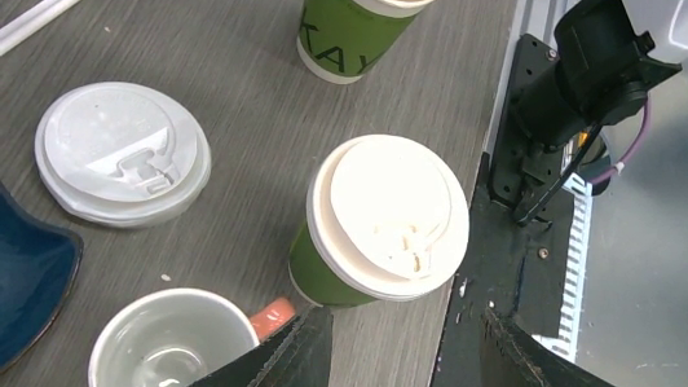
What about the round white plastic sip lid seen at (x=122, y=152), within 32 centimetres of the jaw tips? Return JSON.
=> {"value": true}
